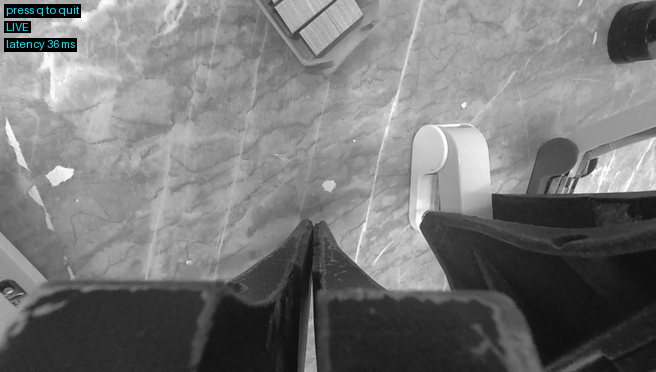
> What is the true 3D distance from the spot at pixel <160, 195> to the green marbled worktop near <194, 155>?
roughly 0.9 inches
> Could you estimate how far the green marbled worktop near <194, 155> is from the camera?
roughly 5.6 inches
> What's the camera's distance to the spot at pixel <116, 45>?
roughly 4.8 inches
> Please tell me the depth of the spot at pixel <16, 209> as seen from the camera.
roughly 4.8 inches
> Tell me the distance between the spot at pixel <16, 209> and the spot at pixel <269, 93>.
roughly 4.1 inches
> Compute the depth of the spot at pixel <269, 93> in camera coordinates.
roughly 5.9 inches
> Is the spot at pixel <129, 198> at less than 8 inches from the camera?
yes
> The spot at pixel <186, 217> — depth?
roughly 5.8 inches
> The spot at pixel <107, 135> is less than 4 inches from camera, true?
no
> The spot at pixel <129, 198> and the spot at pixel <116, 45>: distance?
roughly 2.3 inches
